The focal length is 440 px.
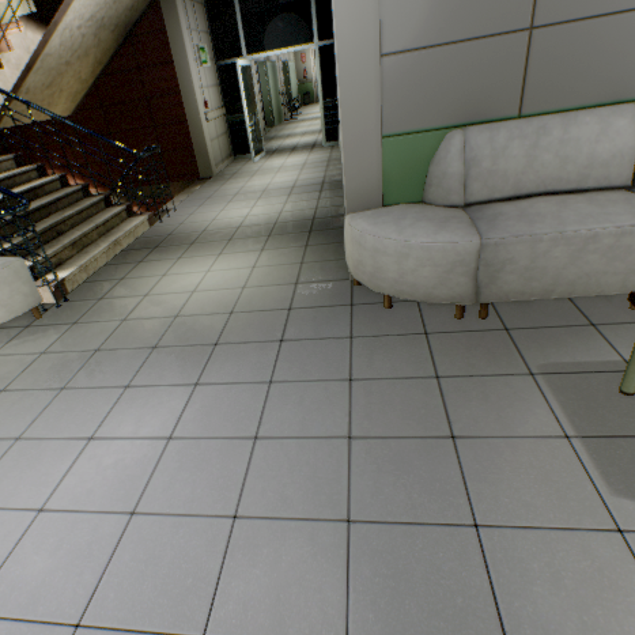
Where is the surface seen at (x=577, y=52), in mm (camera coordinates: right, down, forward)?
(1634, -1668, 3156)

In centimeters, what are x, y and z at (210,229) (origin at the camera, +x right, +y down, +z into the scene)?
(-149, -118, 598)

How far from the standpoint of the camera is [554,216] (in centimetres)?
292

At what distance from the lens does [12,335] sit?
3.72 m

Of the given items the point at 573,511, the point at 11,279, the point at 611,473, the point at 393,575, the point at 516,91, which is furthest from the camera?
the point at 11,279

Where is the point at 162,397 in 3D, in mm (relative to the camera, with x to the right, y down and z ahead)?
(-999, 520, 2666)

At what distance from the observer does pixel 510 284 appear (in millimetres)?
2955

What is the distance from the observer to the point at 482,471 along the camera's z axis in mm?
1969

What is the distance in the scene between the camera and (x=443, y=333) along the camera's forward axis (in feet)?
9.91

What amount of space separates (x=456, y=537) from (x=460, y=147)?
2604 millimetres

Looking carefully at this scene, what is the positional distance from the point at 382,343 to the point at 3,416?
258 cm

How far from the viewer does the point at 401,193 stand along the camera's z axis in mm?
3615

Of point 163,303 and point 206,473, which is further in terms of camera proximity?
point 163,303

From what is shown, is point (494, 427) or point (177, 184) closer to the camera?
point (494, 427)

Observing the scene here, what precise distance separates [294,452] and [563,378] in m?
1.53

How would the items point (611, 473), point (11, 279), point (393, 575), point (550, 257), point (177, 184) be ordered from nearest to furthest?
point (393, 575), point (611, 473), point (550, 257), point (11, 279), point (177, 184)

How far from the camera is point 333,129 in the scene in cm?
1088

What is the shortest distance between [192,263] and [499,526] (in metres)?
4.05

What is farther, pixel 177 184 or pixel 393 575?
pixel 177 184

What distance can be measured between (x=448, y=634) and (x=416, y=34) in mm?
3377

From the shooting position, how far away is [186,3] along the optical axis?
8800mm

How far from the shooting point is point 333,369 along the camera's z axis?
277cm

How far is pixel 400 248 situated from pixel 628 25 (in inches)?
74.5
